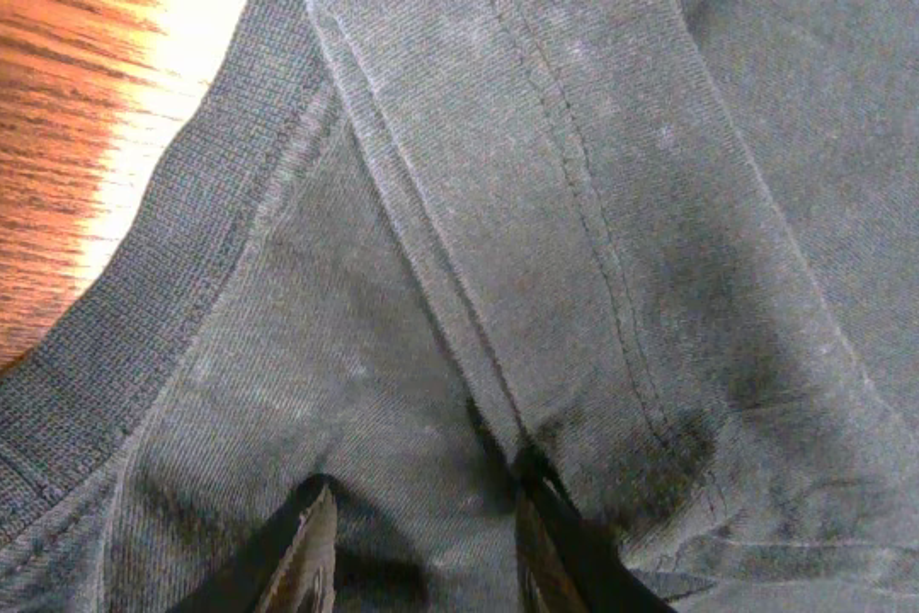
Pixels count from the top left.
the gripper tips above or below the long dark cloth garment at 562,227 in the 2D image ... Below
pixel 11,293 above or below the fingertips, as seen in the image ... Above
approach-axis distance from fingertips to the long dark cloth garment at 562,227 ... 2.5 centimeters
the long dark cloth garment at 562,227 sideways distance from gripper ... Right 2.5 centimeters
